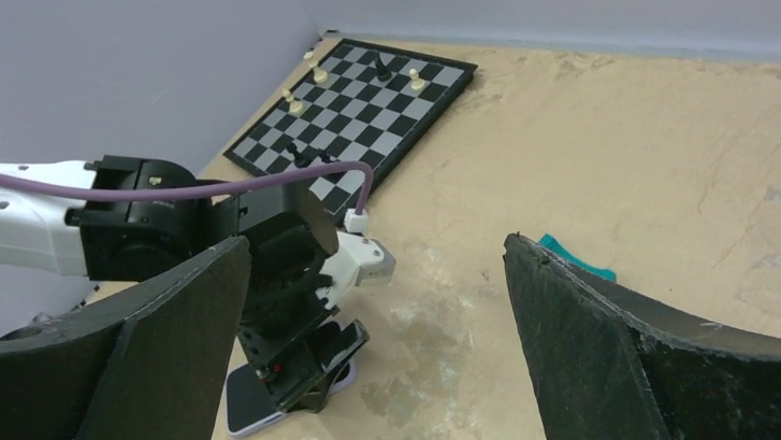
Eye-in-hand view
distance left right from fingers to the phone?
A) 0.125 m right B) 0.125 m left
B
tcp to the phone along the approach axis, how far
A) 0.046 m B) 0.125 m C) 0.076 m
C
